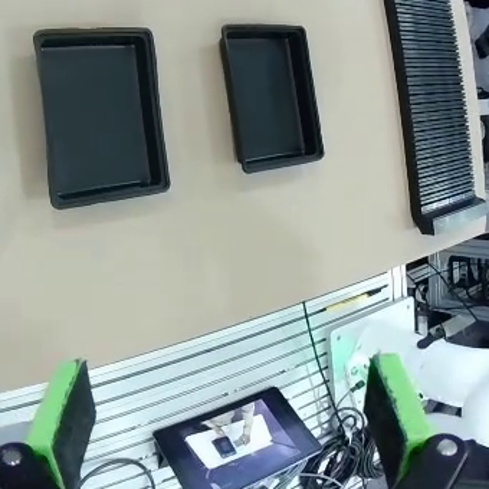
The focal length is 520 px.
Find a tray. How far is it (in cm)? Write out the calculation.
Location: (99, 81)
Edge pixels: (91, 29), (110, 201)
Span in pixels = √((110 - 91)² + (201 - 29)²) = 173 px
True span ≈ 19.1 cm
Depth = focal length × true span / span in pixels = 520 × 19.1 / 173 = 57.4 cm
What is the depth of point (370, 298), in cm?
100.6
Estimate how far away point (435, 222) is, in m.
0.833
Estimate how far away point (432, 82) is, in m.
0.852
